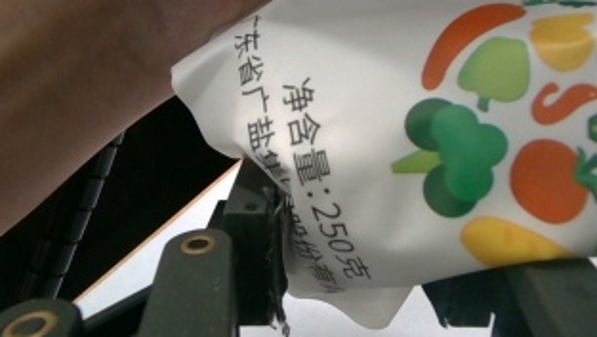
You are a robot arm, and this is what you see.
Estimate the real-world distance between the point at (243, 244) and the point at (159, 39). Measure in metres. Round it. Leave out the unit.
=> 0.07
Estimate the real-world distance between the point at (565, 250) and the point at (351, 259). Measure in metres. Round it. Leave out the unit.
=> 0.03
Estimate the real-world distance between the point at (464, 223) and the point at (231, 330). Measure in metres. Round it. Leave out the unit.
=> 0.04
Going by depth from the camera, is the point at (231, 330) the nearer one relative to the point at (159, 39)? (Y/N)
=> Y
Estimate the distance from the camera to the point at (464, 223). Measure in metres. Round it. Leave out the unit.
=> 0.07
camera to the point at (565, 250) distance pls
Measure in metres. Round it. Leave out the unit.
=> 0.06
